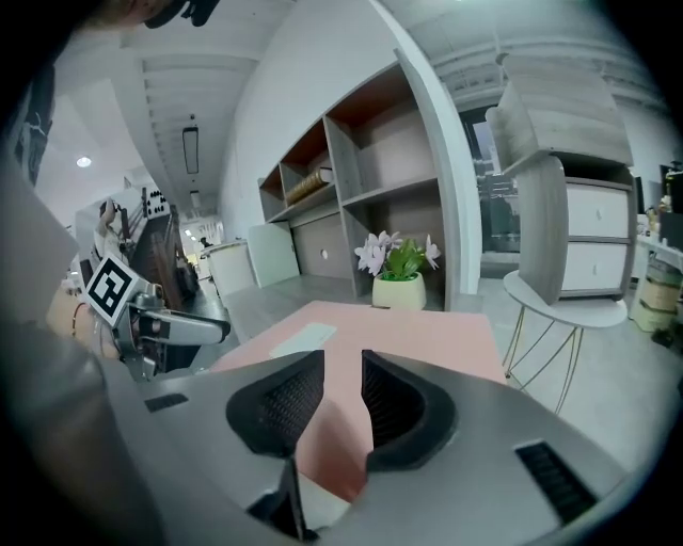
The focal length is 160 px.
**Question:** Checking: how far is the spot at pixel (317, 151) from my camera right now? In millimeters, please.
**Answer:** 555

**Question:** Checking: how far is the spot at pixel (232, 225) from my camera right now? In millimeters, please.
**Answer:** 2437

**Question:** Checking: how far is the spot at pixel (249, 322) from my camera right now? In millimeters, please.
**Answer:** 423

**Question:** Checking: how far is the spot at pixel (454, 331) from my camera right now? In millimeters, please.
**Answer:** 171

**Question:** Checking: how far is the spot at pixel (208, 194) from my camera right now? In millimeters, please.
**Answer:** 3255

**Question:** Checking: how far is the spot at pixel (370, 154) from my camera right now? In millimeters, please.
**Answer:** 431

